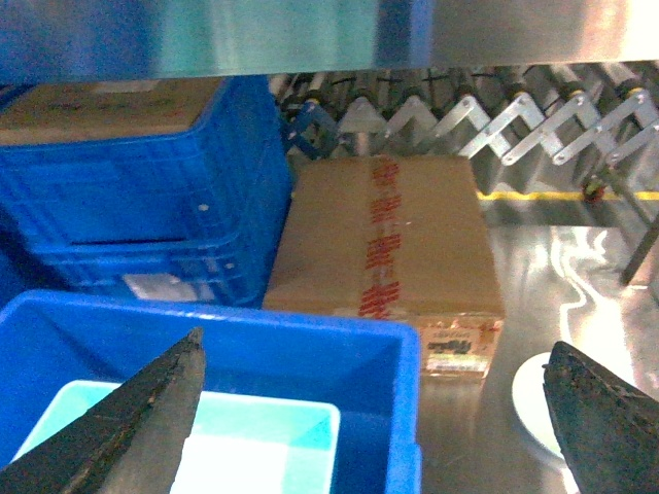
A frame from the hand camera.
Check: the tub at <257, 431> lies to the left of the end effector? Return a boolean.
true
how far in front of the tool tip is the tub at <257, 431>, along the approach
roughly 0.237 meters
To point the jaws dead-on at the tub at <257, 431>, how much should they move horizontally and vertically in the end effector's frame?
0.105 meters to the left / 0.353 meters down
